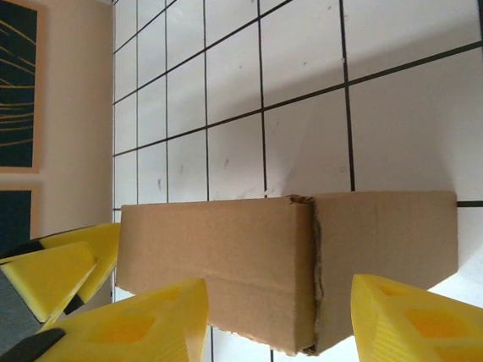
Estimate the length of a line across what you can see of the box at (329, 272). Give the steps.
True size ≈ 20.5 cm
Endpoints: (118, 286), (457, 265)
Apparent size = √((457 - 118)² + (286 - 265)²) = 340 px
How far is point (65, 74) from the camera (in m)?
0.67
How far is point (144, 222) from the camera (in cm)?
18.5
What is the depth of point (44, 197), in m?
0.63
